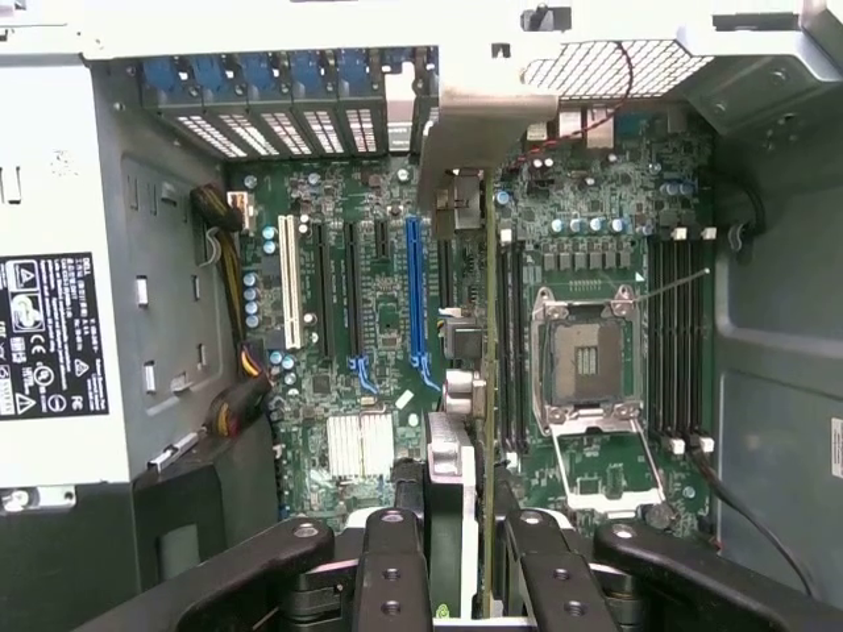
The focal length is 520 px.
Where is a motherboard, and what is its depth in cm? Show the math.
Location: (352, 286)
Endpoints: (248, 328), (711, 324)
Size in the image = sqrt((711 - 248)^2 + (328 - 324)^2) = 463 px
Physical size: about 31.9 cm
Depth = focal length * physical size / size in the image = 520 * 31.9 / 463 = 35.8 cm
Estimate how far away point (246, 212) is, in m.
0.321
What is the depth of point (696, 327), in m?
0.358
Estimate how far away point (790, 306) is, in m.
0.294
